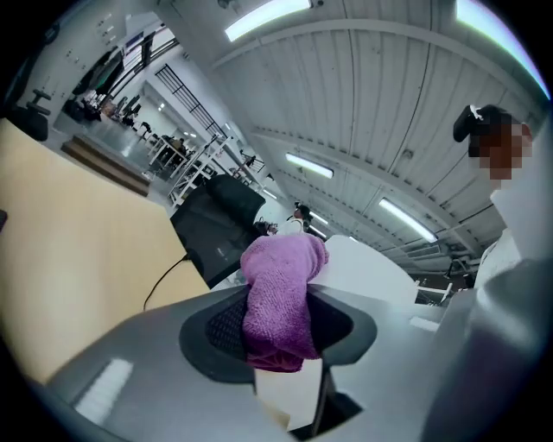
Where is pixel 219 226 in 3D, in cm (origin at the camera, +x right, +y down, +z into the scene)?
(-25.9, 2.9, 57.0)

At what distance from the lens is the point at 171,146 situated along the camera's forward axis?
2561 mm

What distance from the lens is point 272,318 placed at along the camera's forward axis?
7.3 cm

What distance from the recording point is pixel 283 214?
4754 mm

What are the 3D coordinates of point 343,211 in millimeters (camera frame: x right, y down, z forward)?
(2033, -256, 3688)

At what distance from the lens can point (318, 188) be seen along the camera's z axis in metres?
3.994

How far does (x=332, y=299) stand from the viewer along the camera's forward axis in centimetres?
7.0

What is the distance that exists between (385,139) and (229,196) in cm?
206.1

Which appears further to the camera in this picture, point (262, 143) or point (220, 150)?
point (262, 143)

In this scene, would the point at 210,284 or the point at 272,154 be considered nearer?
the point at 210,284

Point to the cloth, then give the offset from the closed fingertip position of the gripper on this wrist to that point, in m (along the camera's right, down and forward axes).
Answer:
(279,297), offset (-0.006, -0.002, -0.031)

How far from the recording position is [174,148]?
262.0cm

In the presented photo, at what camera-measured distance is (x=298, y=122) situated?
2.118 m

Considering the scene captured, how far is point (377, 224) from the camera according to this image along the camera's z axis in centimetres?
318.6

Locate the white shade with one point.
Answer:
(364, 268)

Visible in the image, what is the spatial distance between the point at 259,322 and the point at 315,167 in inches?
108.01

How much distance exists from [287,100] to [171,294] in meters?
2.773

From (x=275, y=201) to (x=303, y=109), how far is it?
344.1cm
